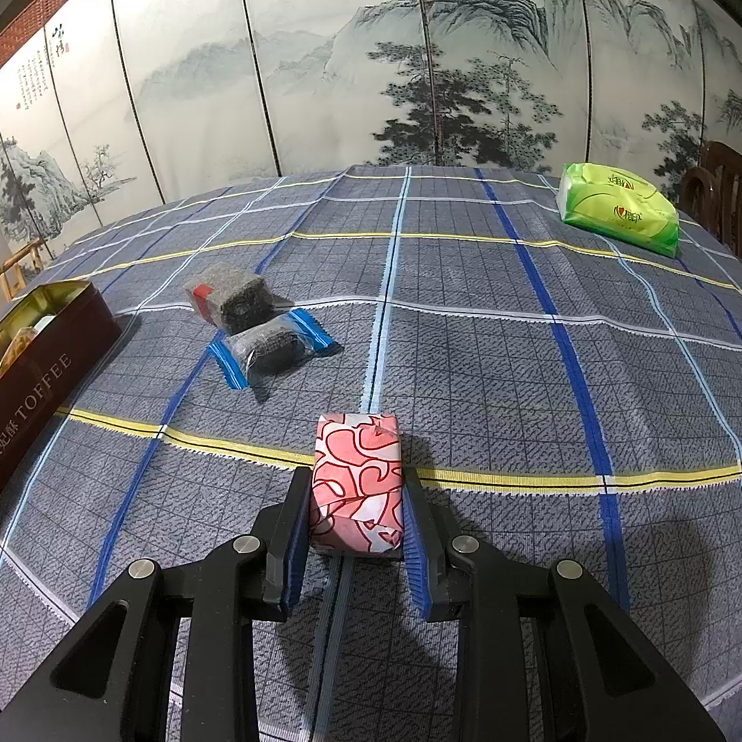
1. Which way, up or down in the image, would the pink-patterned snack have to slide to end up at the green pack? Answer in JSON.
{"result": "up"}
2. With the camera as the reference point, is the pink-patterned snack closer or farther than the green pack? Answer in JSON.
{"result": "closer"}
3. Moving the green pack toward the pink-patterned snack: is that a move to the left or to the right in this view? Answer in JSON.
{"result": "left"}
